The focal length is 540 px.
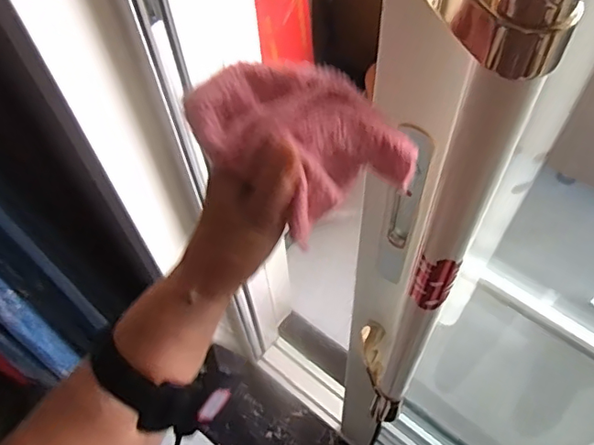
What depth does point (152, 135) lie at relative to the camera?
2.291 feet

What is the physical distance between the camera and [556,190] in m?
1.877

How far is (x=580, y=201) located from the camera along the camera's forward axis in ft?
5.948

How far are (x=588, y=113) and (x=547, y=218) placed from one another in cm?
47.9

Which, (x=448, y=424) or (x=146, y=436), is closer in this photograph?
(x=146, y=436)

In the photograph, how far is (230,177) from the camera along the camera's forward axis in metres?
0.321

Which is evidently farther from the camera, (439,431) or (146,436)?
(439,431)

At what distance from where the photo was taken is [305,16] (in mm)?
1501

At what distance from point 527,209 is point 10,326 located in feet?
5.783

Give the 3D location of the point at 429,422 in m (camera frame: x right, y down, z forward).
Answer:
(0.319, 0.482, 1.297)

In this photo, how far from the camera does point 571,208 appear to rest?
185.0 cm

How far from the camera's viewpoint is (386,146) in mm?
330

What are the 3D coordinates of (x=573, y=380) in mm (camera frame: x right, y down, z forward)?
(736, 421, 1435)

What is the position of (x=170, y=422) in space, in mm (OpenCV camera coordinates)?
(-86, 136, 365)

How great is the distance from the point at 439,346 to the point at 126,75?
1.070m

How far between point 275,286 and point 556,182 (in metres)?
1.075

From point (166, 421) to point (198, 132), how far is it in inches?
7.64

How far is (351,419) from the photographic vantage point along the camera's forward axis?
1213mm

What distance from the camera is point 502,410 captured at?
1.583 metres

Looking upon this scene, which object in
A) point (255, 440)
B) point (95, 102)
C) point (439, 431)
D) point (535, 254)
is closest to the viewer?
point (95, 102)

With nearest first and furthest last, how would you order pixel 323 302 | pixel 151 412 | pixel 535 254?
pixel 151 412, pixel 323 302, pixel 535 254

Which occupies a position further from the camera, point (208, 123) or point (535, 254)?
point (535, 254)

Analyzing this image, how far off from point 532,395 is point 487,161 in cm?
147.2
